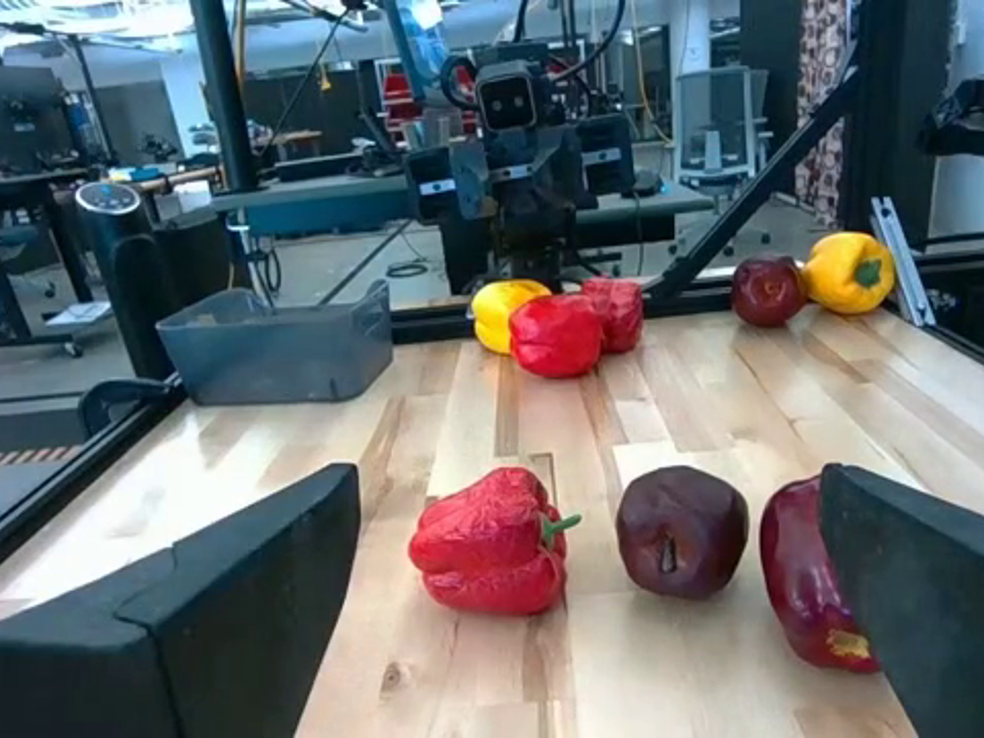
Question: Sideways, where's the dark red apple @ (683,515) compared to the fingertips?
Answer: Right 5.9 cm.

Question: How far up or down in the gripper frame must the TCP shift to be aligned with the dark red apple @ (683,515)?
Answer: Down 11.0 cm.

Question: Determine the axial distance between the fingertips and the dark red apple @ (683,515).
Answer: 17.0 cm.

